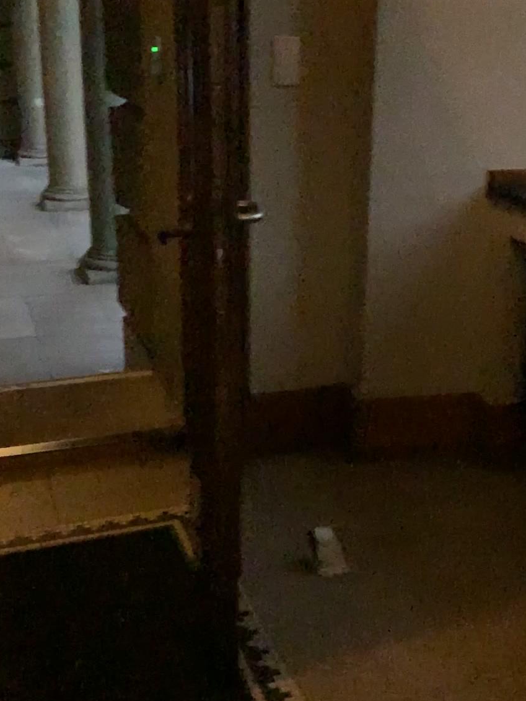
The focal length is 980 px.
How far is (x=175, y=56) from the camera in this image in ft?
5.79

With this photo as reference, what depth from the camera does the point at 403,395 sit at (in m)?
3.21

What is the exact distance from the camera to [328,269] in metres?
3.17

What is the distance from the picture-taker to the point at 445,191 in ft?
9.85

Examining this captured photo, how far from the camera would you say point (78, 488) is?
9.94 ft

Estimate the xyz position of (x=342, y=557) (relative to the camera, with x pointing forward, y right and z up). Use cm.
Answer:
(267, 22, -56)

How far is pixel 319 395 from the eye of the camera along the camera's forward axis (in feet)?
10.8

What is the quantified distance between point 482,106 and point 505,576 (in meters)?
1.39

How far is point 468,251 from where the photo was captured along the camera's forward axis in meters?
3.08

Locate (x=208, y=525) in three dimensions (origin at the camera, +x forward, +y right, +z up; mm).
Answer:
(2076, -114, -366)

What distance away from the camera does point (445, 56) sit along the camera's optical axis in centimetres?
286

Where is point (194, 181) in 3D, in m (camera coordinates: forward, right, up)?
(1.82, -0.13, 0.31)

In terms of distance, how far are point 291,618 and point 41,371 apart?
256 centimetres

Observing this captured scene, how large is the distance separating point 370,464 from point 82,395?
111cm

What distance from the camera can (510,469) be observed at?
3134mm

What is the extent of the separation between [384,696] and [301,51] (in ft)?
5.99
